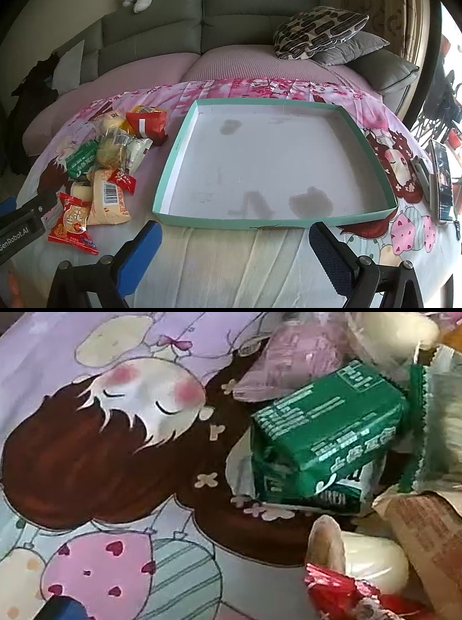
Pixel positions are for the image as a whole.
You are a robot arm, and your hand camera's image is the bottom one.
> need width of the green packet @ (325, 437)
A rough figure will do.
Roughly 5 cm.
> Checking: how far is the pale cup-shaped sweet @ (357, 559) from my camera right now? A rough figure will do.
19 cm or so.
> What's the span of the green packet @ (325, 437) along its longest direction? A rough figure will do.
Roughly 8 cm at its longest.
